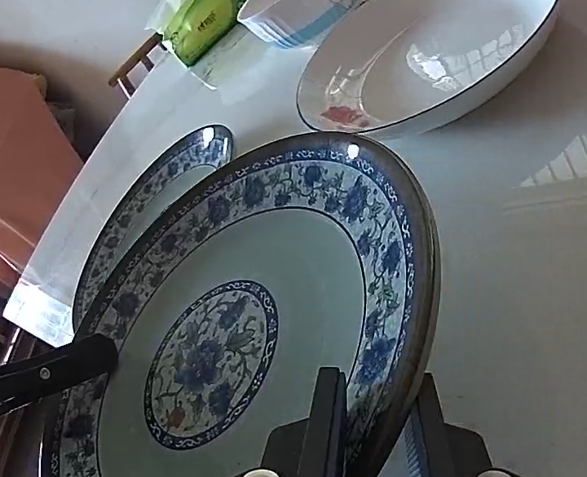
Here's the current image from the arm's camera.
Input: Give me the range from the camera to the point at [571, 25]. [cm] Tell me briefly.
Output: From the lens, the point at [571, 25] is about 21.4 cm away.
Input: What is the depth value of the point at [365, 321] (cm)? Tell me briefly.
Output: The depth of the point at [365, 321] is 14.3 cm.
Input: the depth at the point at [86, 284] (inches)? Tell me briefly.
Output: Measured from the camera, the point at [86, 284] is 15.9 in away.
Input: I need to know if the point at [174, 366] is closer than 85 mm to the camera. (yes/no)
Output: no
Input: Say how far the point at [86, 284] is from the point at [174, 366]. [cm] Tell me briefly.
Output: A string stretched from the point at [86, 284] to the point at [174, 366] would measure 24.7 cm.
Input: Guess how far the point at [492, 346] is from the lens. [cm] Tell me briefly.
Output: From the lens, the point at [492, 346] is about 15.4 cm away.
